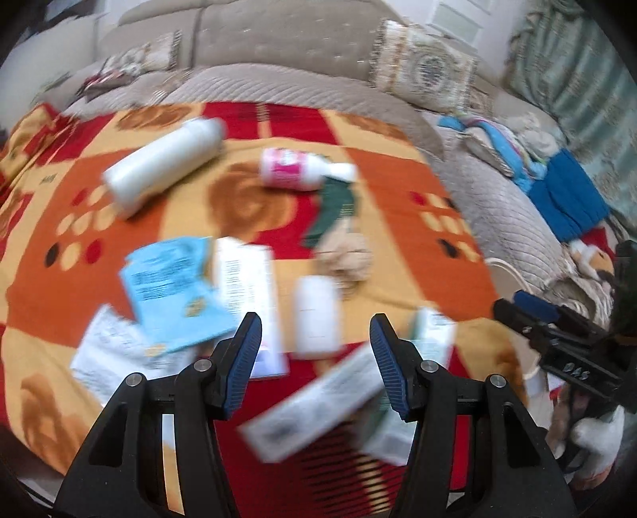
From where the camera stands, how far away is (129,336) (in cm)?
14.6

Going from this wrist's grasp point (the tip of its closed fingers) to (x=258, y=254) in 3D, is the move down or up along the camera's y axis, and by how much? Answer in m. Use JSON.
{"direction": "up", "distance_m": 0.040}

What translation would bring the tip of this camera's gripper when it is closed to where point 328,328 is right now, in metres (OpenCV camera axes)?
(0.009, 0.012, 0.035)

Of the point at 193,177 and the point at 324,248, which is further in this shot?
the point at 193,177

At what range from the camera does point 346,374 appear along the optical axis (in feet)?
0.452

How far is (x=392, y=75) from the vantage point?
3.480 ft

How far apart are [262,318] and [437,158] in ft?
4.031

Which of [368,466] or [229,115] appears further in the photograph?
[229,115]

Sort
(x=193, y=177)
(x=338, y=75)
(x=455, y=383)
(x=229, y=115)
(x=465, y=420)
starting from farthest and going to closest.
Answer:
(x=338, y=75)
(x=229, y=115)
(x=193, y=177)
(x=465, y=420)
(x=455, y=383)

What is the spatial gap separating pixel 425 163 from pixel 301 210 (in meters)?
0.316

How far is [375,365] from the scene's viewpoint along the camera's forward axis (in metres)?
0.143

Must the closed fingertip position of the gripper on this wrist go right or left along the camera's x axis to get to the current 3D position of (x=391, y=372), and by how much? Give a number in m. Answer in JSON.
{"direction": "right", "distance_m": 0.029}

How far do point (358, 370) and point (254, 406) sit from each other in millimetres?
84

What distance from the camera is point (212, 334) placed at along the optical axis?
0.150m

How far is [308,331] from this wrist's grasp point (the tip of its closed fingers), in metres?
0.034

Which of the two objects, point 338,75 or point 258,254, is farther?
point 338,75

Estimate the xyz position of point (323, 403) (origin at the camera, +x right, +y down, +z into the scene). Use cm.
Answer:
(0.5, 8.3, 12.5)

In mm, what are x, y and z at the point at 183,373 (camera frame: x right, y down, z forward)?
(-45, 39, 69)

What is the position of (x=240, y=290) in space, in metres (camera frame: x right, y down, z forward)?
(-0.060, 0.024, 0.188)

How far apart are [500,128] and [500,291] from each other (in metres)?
1.000

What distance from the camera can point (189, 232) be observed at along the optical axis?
232 mm

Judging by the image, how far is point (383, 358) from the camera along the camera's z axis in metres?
0.095

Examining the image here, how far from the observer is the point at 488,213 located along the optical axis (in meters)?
0.797

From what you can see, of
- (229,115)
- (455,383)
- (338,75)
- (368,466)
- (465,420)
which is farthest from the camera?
(338,75)

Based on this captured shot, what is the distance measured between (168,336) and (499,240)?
1.000 metres

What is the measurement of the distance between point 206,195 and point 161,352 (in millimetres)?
192

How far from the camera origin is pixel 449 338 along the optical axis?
16.5 centimetres
